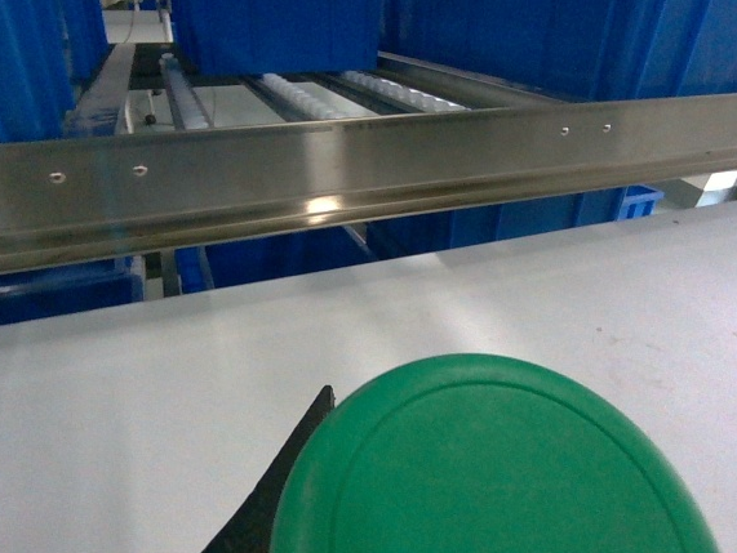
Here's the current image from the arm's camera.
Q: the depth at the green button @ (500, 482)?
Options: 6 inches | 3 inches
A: 3 inches
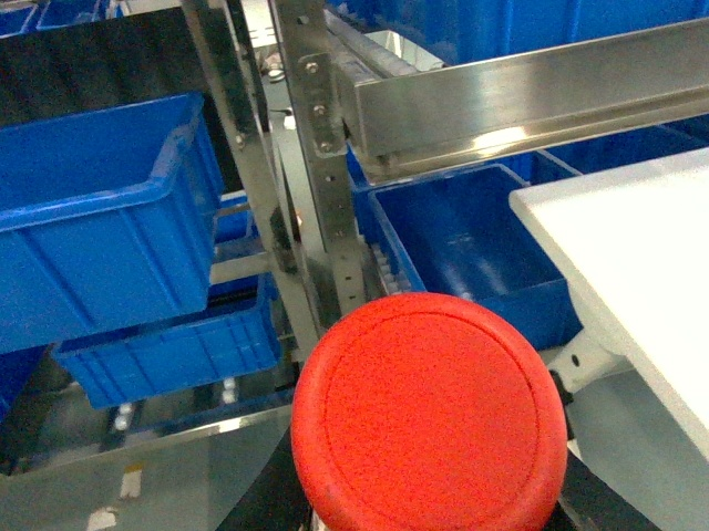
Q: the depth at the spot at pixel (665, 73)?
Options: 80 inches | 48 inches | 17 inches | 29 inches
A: 17 inches
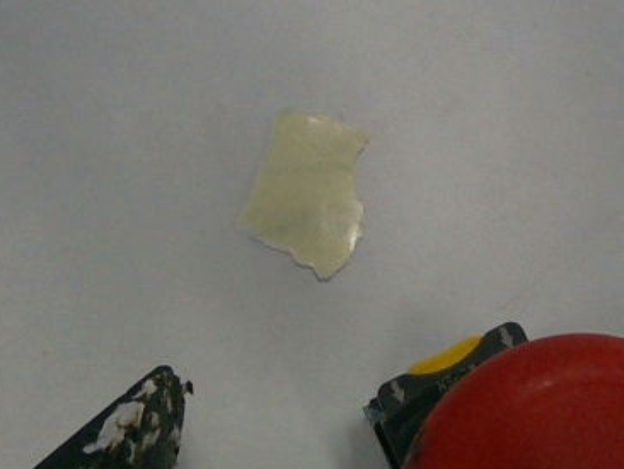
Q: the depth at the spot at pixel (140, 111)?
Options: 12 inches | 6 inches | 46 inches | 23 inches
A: 6 inches
